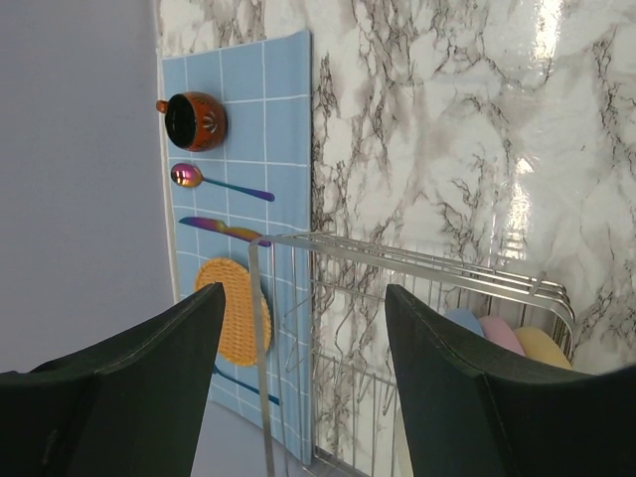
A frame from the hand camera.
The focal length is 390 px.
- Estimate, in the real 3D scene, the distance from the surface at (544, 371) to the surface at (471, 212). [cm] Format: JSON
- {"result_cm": 34.2}
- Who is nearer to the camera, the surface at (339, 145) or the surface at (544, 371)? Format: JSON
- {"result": "surface at (544, 371)"}
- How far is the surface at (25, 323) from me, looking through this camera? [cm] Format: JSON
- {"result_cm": 55.5}
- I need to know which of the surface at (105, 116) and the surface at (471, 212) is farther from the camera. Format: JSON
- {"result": "surface at (105, 116)"}
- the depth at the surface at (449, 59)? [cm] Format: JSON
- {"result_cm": 36.9}
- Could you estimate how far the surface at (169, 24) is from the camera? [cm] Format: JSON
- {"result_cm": 59.8}
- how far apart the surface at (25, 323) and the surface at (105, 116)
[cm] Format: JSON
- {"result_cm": 32.8}
